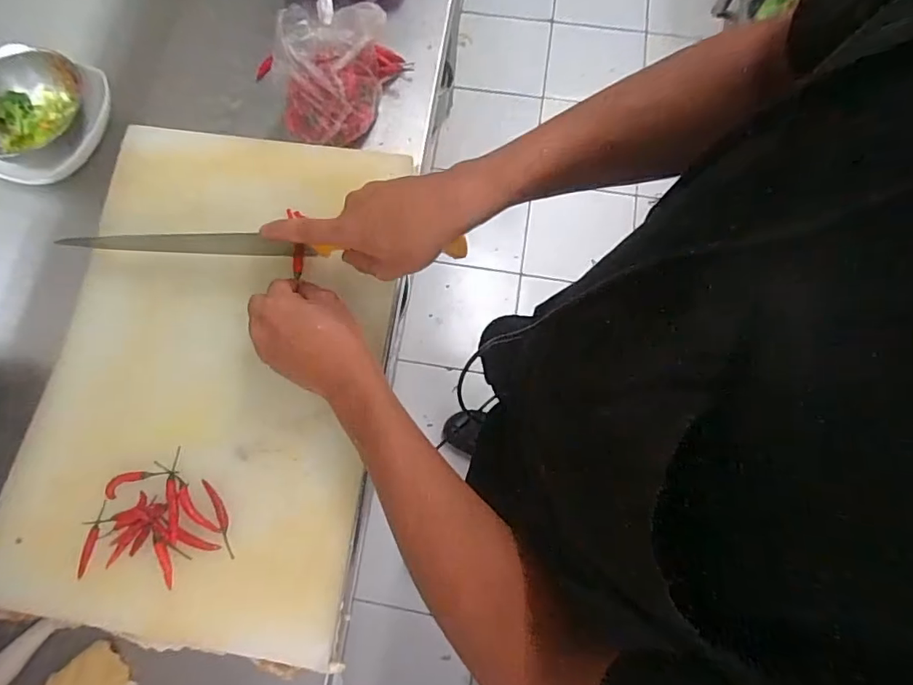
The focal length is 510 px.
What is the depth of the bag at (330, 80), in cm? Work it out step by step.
Edges: (329, 0), (329, 146)
Physical size ≈ 15.4 cm
Size in pixels = 146 − 0 = 146 px
Distance = focal length × physical size / size in pixels = 510 × 15.4 / 146 = 53.8 cm
